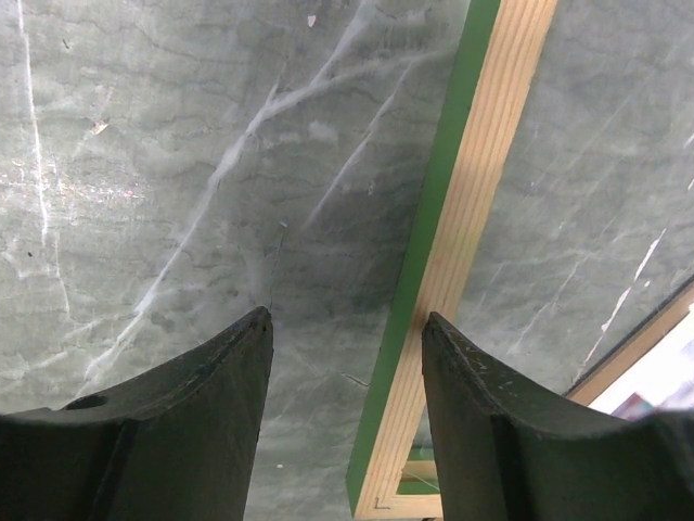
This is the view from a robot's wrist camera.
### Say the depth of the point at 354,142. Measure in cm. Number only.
14.0

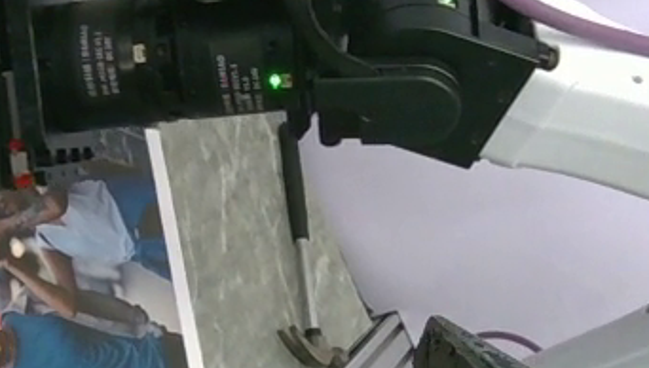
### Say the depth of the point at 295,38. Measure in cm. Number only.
32.8

